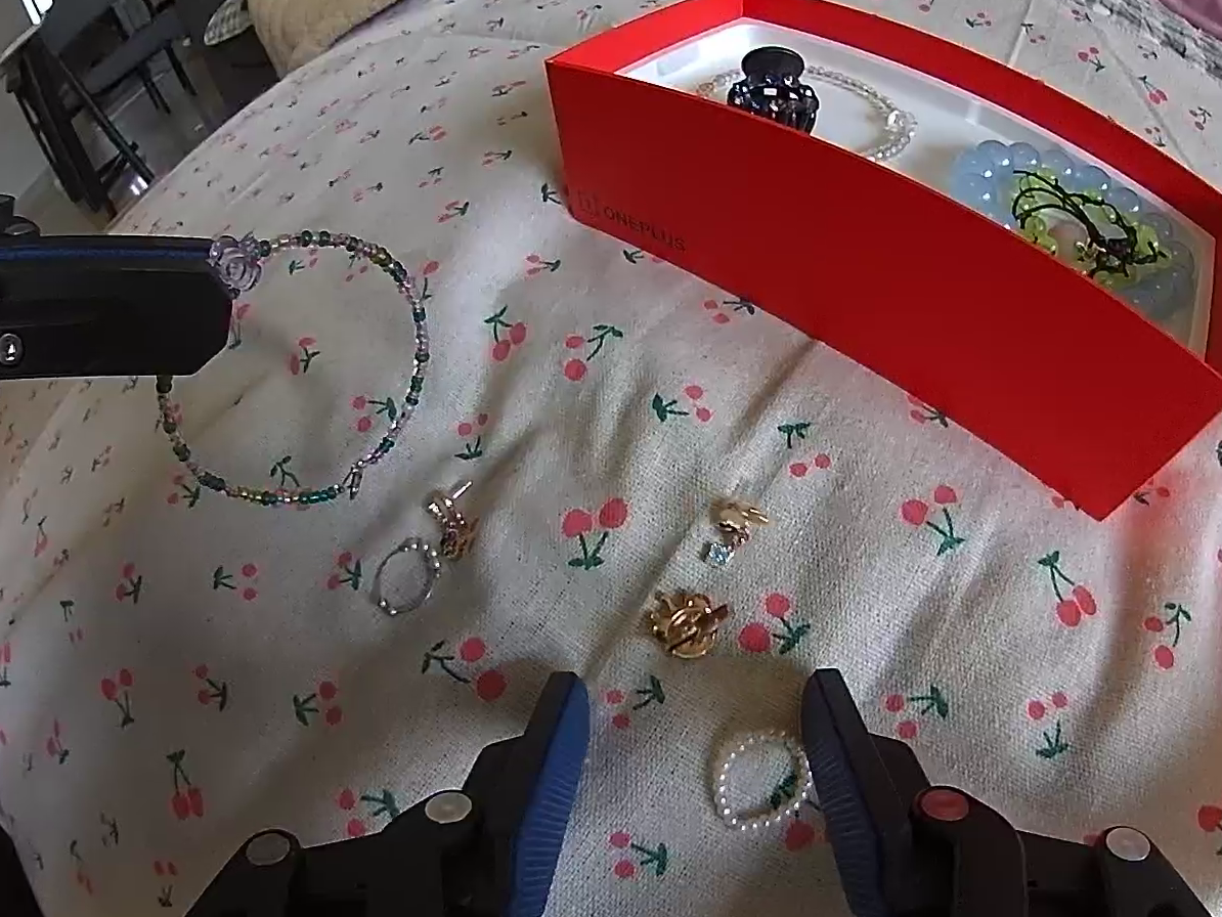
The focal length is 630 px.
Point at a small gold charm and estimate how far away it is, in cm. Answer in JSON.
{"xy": [686, 621], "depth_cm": 12.7}
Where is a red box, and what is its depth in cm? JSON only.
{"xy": [1073, 381], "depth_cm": 11.0}
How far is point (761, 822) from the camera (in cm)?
11.1
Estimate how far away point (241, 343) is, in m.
0.16
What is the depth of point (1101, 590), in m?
0.12
